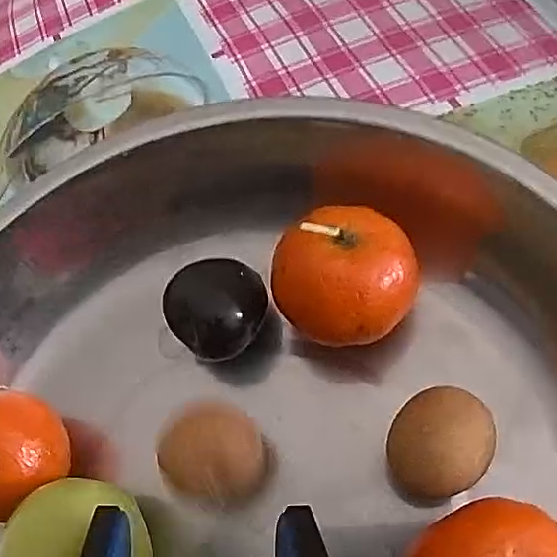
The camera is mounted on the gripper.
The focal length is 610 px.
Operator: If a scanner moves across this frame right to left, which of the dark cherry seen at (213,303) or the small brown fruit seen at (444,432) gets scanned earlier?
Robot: the small brown fruit
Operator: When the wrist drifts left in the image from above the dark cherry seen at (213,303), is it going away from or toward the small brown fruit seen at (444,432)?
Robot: away from
